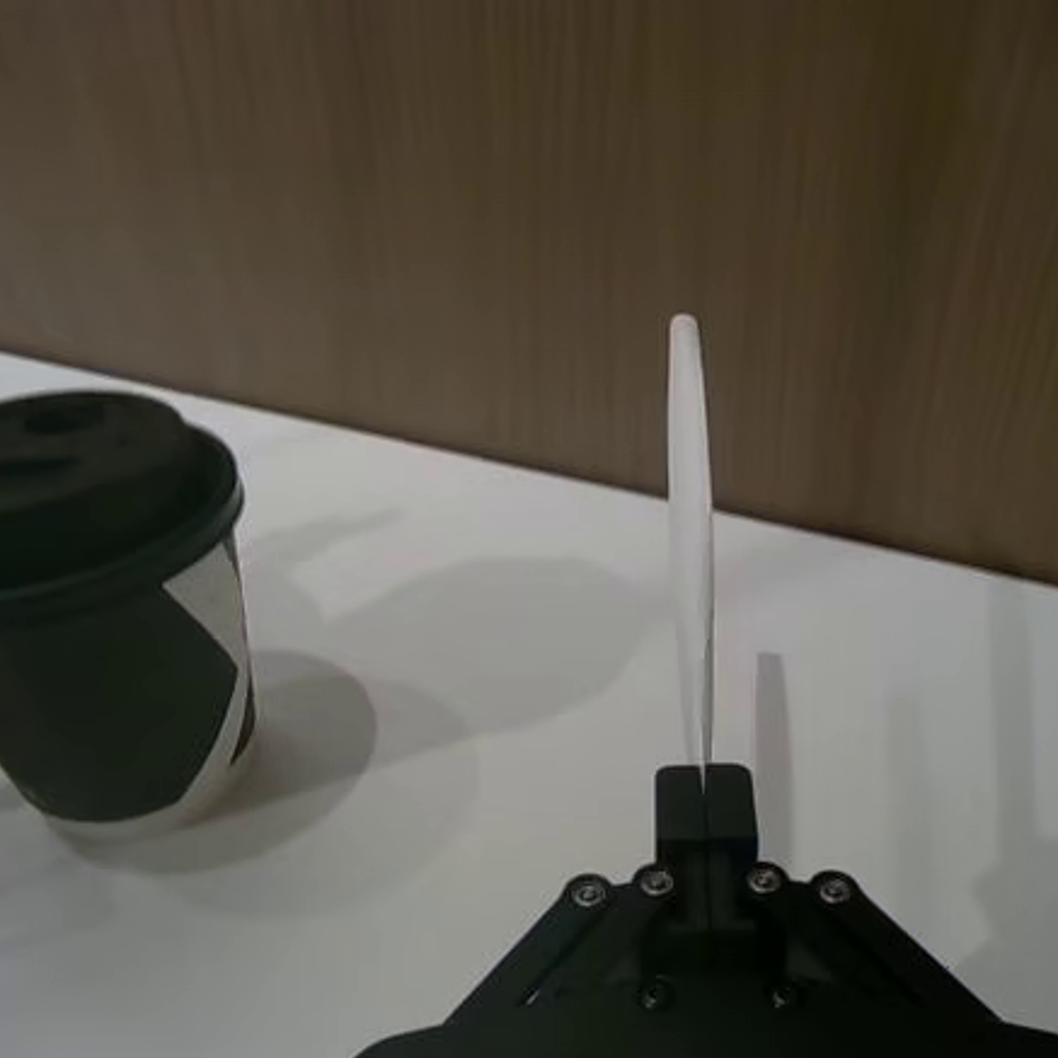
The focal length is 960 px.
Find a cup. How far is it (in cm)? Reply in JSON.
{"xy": [52, 558], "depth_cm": 21.0}
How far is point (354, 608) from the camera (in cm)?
36.2
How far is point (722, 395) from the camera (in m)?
0.389
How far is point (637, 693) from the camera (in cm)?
32.8
